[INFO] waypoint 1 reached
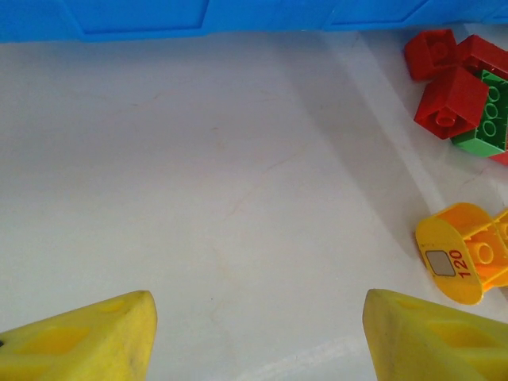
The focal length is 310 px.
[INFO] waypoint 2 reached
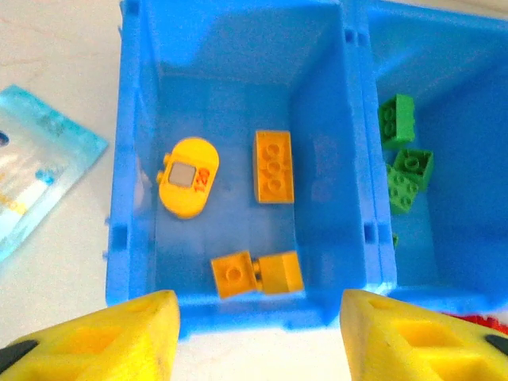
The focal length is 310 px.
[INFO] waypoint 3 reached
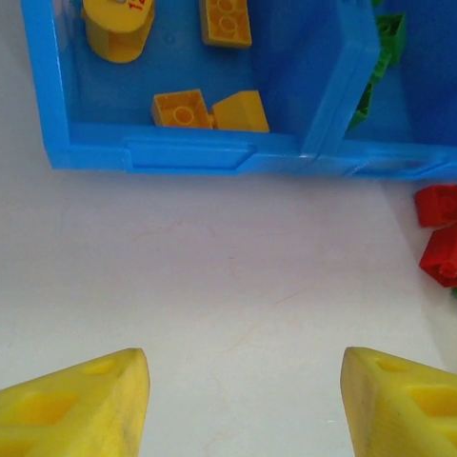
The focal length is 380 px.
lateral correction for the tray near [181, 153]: Left
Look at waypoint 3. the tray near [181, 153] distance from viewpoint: 8 inches
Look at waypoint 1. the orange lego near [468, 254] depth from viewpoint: 8 inches
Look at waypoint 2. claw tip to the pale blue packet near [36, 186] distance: 9 inches
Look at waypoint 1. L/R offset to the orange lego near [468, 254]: Right 5 inches
